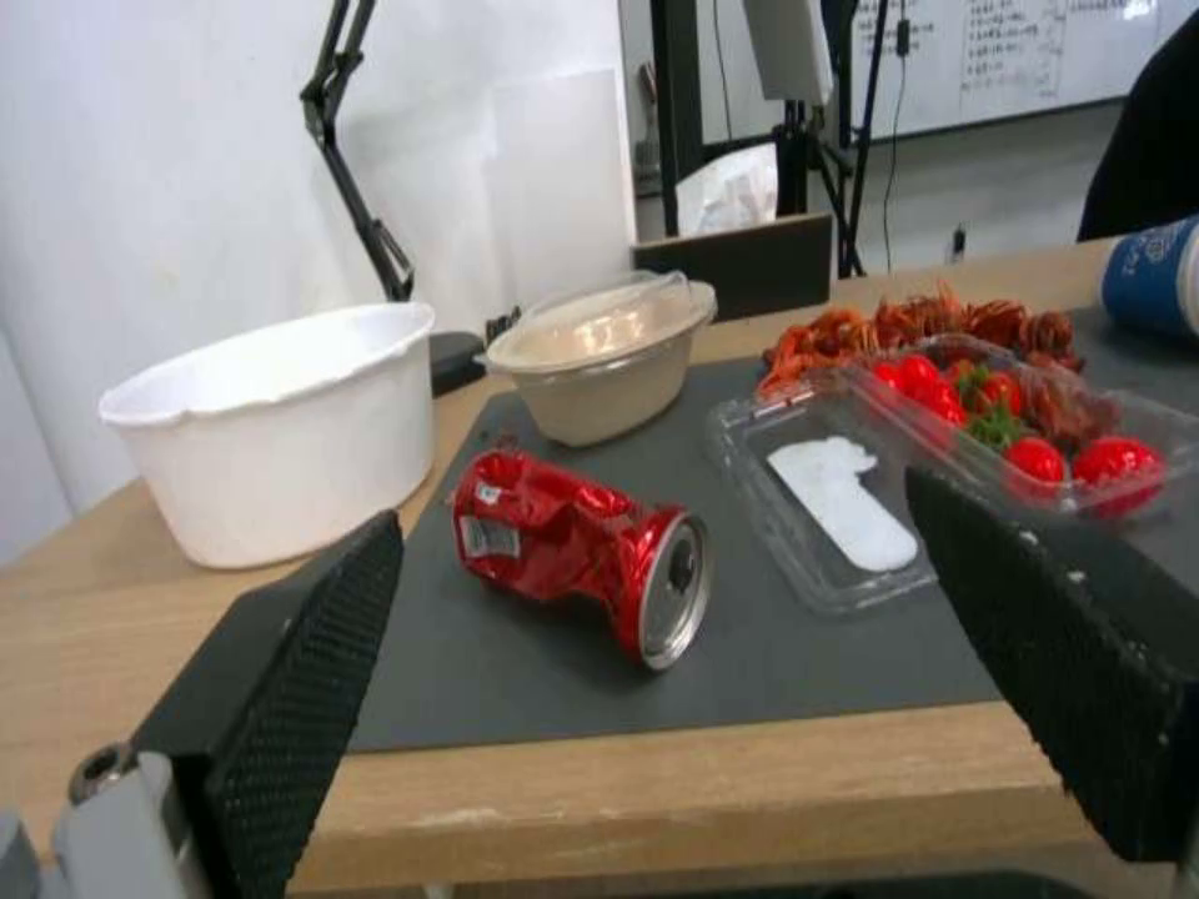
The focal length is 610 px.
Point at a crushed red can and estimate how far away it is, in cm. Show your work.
Position in the image: (576, 556)
Opposite edges: (459, 477), (706, 611)
Span in pixels = √((706 - 459)² + (611 - 477)²) = 281 px
Real span ≈ 13.4 cm
Distance = focal length · real span / span in pixels = 610 · 13.4 / 281 = 29.1 cm
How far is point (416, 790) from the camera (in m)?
0.227
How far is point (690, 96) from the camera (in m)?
0.900
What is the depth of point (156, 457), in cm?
36.2
